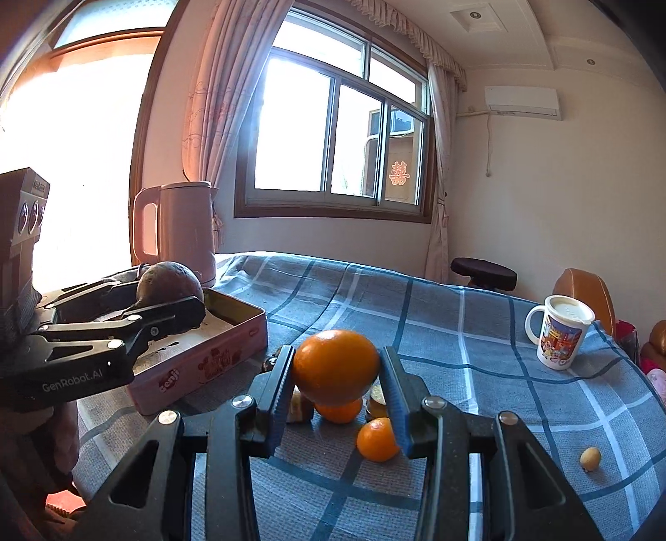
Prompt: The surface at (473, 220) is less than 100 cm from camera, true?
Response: Nope.

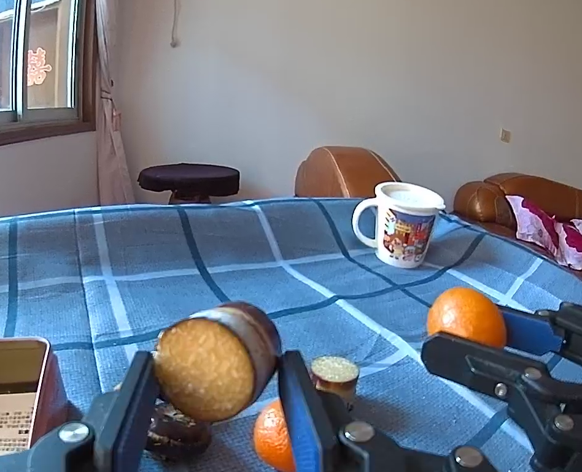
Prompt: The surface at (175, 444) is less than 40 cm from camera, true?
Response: Yep.

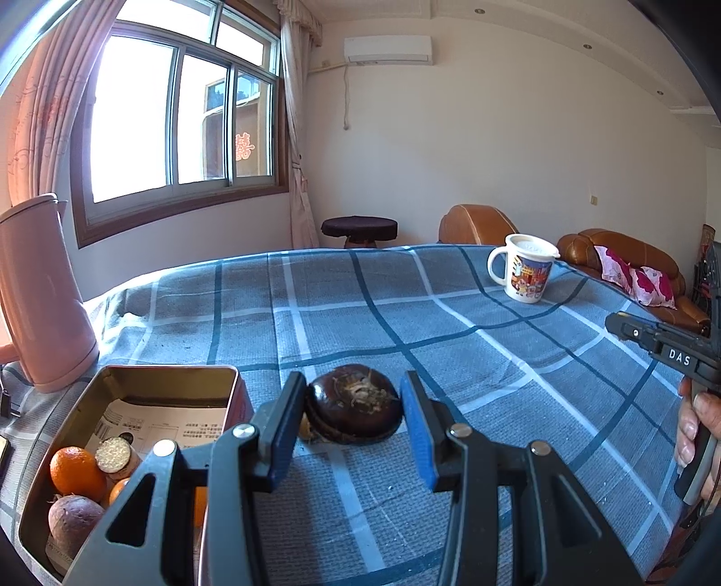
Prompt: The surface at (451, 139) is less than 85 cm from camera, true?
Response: Nope.

